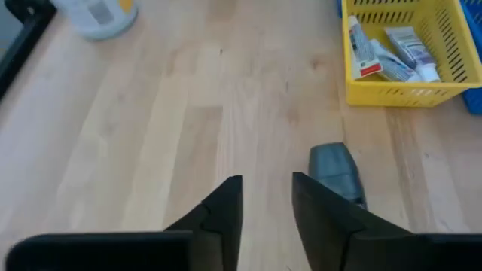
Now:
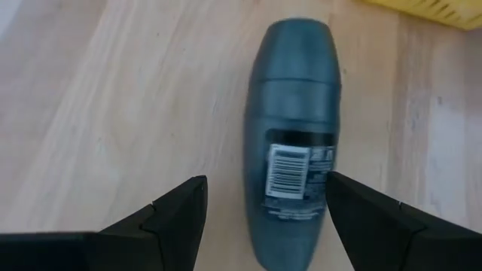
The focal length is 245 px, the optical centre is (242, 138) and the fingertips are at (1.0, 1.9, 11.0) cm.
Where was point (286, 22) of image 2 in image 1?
[320, 146]
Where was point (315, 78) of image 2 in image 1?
[343, 173]
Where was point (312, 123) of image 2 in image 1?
[347, 195]
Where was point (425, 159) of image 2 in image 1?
[428, 197]
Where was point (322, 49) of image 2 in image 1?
[342, 154]
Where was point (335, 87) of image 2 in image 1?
[354, 173]
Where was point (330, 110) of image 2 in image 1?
[355, 186]
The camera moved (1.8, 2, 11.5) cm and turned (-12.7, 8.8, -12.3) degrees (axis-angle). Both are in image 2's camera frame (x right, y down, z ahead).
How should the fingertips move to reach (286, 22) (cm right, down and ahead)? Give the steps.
Match in image 1: (320, 146)
Lens distortion: small
With the camera's turn undone = (320, 146) rotated by (12.7, -8.8, 12.3) degrees = (283, 104)
Disparity in y = 104 - 22 = 82 px
Pixels from centre = 104 - 138 = -34 px
Depth = (focal length * move down - pixels from centre * move ahead) / disparity = (245 * 2 - (-34) * 11.5) / 82 = (490 - (-391)) / 82 = 881 / 82 = 10.7 cm
Right of the camera = (x - centre x) * depth / focal length = (286 - 242) * 10.7 / 245 = 1.9 cm
Down from the camera = (y - centre y) * depth / focal length = (22 - 138) * 10.7 / 245 = -5.1 cm
From the fingertips = (right, down, depth) - fingertips = (1.9, -5.1, 10.7) - (1.0, 1.9, 11.0) = (0.9, -7.0, -0.3) cm
Between the fingers? no
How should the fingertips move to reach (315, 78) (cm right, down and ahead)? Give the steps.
Match in image 1: (343, 173)
Lens distortion: small
With the camera's turn undone = (343, 173) rotated by (12.7, -8.8, 12.3) degrees = (297, 134)
Disparity in y = 134 - 78 = 56 px
Pixels from centre = 134 - 138 = -4 px
Depth = (focal length * move down - pixels from centre * move ahead) / disparity = (245 * 2 - (-4) * 11.5) / 56 = (490 - (-46)) / 56 = 536 / 56 = 9.6 cm
Right of the camera = (x - centre x) * depth / focal length = (315 - 242) * 9.6 / 245 = 2.9 cm
Down from the camera = (y - centre y) * depth / focal length = (78 - 138) * 9.6 / 245 = -2.4 cm
From the fingertips = (right, down, depth) - fingertips = (2.9, -2.4, 9.6) - (1.0, 1.9, 11.0) = (1.9, -4.3, -1.4) cm
Between the fingers? no
